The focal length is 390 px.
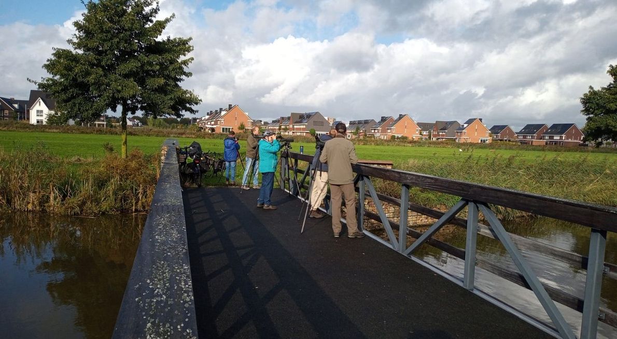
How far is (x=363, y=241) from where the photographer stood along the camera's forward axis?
19.6 ft

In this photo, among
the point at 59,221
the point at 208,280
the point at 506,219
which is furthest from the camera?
the point at 506,219

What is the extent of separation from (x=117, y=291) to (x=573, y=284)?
8.73 meters

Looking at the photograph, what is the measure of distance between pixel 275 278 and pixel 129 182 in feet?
27.0

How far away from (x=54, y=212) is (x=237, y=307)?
30.2 feet

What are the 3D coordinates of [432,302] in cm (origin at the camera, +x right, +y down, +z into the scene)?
(119, 128, 375)

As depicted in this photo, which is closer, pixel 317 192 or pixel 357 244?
pixel 357 244

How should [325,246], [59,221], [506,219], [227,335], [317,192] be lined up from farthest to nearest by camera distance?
[506,219] > [59,221] > [317,192] > [325,246] > [227,335]

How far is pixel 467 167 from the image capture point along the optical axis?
17297 millimetres

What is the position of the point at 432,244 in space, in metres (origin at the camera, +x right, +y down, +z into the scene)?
(1.59, 0.96, 5.02)

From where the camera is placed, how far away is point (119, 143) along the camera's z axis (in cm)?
3559

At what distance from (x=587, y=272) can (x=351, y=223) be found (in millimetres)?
3526

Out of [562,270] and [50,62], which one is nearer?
[562,270]

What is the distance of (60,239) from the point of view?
29.0 feet

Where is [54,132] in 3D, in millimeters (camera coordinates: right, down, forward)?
(-32186, -4692, 49719)

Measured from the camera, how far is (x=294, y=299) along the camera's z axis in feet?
12.3

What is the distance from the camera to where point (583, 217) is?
2.84 meters

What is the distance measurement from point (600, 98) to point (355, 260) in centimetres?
5029

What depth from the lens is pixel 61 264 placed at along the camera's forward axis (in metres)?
7.58

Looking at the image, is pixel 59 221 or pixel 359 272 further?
pixel 59 221

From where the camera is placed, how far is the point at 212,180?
14.4m

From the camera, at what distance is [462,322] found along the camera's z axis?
133 inches

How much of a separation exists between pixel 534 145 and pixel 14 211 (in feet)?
215
